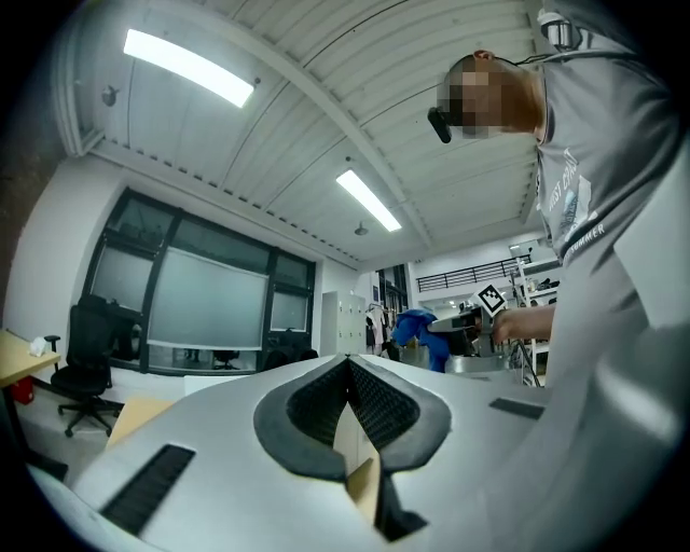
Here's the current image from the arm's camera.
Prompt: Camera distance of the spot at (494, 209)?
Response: Estimated at 84.9 in.

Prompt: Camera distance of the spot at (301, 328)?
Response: Estimated at 122.7 in.

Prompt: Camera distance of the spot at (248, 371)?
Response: Estimated at 87.4 in.

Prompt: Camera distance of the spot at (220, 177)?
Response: Estimated at 66.2 in.

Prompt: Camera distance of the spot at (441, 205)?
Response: Estimated at 89.6 in.

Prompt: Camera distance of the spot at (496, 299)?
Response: Estimated at 11.2 in.

